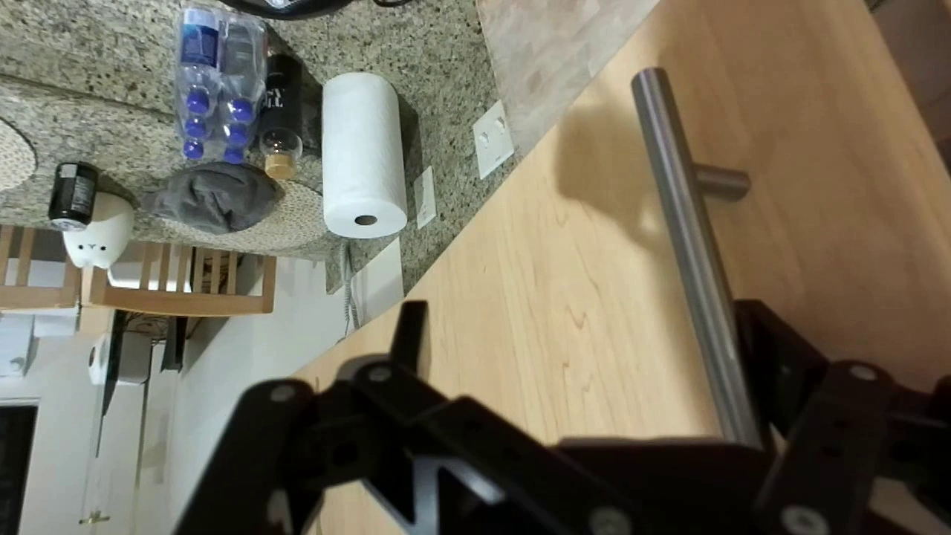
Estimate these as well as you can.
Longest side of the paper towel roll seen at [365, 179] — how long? 32.1 centimeters.
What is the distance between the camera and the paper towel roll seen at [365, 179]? 97.3 centimeters.
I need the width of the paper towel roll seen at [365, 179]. 14.6 centimeters.
